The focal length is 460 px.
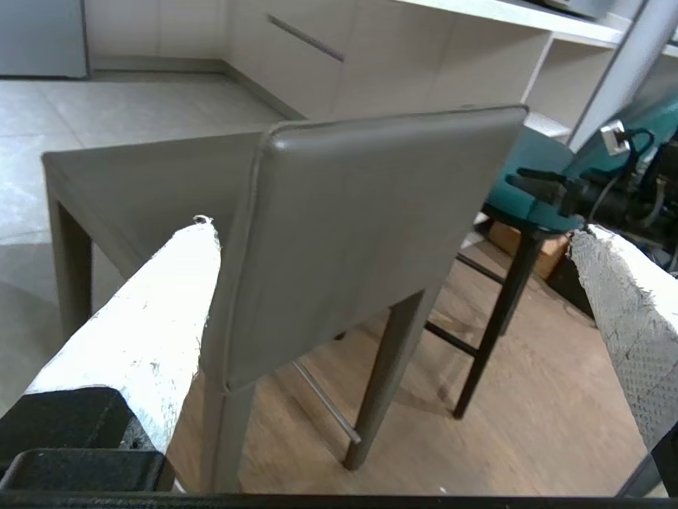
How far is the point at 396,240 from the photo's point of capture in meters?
0.478

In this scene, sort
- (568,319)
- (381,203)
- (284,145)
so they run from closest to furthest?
(284,145) < (381,203) < (568,319)

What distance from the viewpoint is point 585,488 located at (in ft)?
3.442

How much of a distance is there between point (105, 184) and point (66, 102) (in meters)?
1.722

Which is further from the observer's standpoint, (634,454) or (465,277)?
(465,277)

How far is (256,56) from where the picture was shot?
7.677 ft

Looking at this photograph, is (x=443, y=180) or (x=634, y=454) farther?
(x=634, y=454)

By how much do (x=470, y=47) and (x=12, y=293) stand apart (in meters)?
1.492

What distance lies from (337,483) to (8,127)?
66.66 inches

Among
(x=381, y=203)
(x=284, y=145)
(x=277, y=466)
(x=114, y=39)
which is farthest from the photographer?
(x=114, y=39)

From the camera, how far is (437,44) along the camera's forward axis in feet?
5.183

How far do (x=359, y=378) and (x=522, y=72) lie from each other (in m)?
1.047

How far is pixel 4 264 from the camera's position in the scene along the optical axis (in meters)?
1.175

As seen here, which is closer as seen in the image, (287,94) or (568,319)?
(568,319)

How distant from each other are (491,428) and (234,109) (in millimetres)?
1919

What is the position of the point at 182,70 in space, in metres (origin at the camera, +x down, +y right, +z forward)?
(-0.988, -0.837, 2.484)

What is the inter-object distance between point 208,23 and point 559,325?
7.380 feet

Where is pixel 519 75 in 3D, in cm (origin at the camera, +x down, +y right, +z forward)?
(-55.9, 56.4, 140.2)

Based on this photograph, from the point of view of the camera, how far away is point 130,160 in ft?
2.101

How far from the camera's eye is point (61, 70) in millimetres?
2048

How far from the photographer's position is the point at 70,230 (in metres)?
0.585

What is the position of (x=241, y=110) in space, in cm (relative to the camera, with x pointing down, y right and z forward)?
(-73.2, -49.6, 235.1)

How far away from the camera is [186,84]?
2.441m
